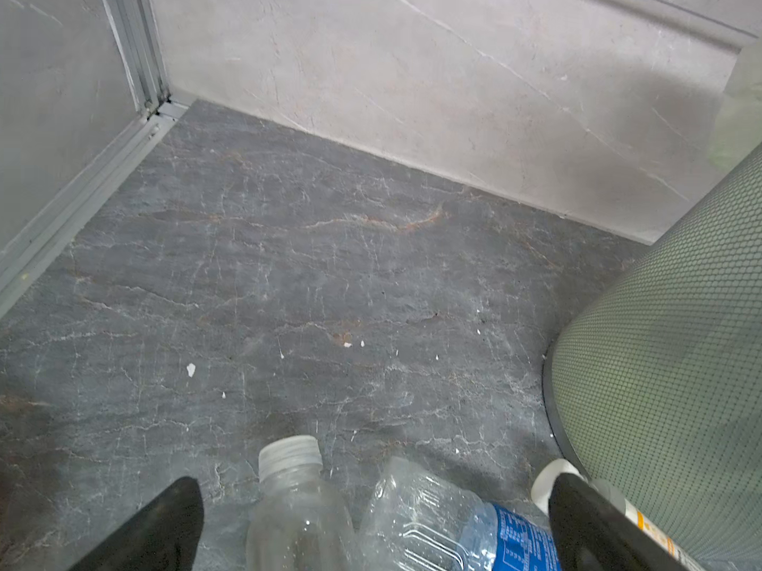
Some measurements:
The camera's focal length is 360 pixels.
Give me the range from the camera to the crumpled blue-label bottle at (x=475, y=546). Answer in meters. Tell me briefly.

Maybe 0.211 m.

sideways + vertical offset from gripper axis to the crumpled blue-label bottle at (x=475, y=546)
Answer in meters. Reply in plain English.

Needs 0.059 m to the right and 0.130 m down to point at the crumpled blue-label bottle at (x=475, y=546).

